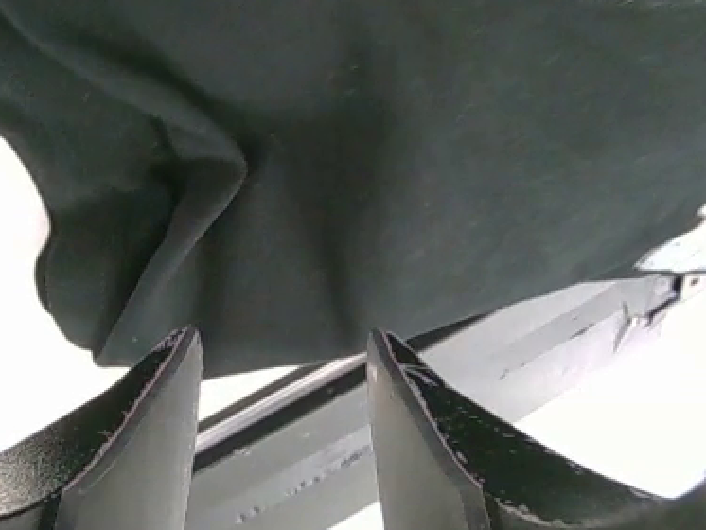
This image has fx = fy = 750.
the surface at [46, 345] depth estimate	0.259 metres.
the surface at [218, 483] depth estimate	0.378 metres.
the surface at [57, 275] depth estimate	0.226 metres.
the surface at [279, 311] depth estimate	0.237 metres.
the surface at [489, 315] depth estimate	0.388 metres.
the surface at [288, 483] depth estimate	0.412 metres.
